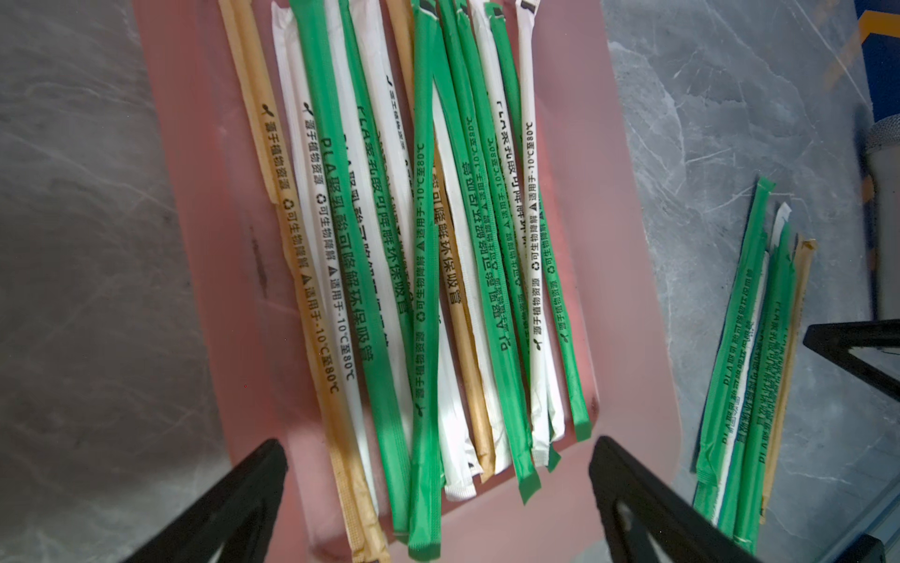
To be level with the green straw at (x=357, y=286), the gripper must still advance 5.5 centimeters.
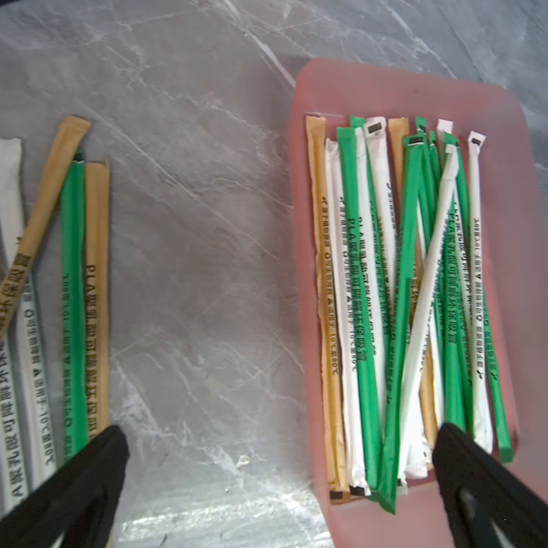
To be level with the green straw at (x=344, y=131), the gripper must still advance 18.5 centimeters.
